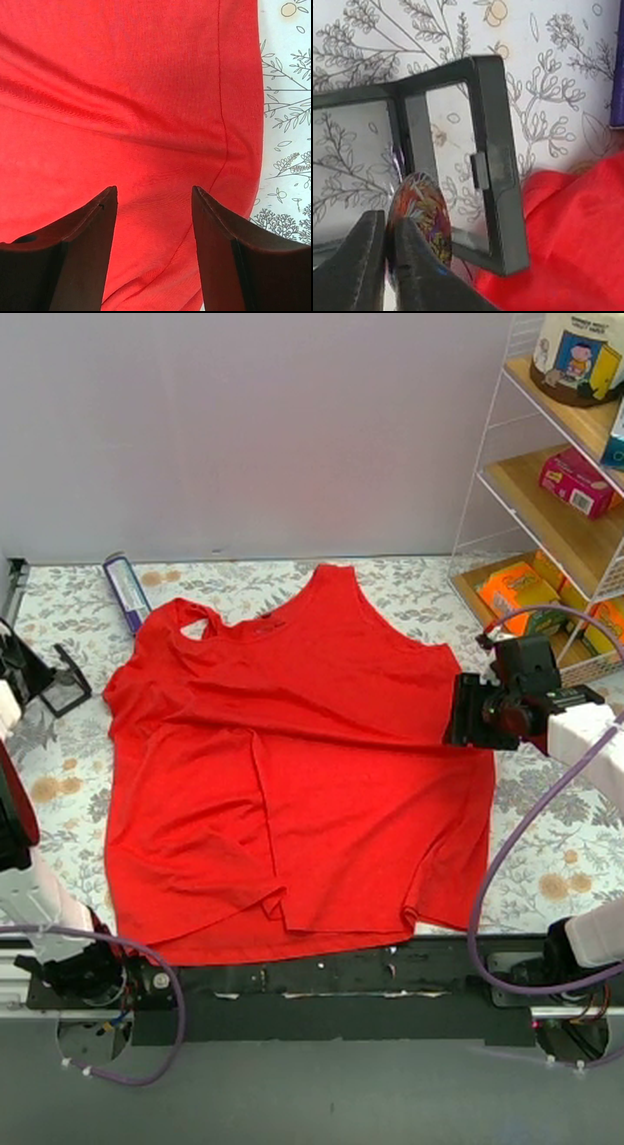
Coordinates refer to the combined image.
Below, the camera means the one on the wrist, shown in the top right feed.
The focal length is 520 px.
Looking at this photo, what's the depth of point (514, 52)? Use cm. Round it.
That's 26 centimeters.
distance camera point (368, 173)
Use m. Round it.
Approximately 0.22 meters.
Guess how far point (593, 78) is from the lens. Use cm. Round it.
Point (593, 78) sits about 28 centimeters away.
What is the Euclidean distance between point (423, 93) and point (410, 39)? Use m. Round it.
Just about 0.04 meters.
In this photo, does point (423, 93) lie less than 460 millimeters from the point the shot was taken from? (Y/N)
Y
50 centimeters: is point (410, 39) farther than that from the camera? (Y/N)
N
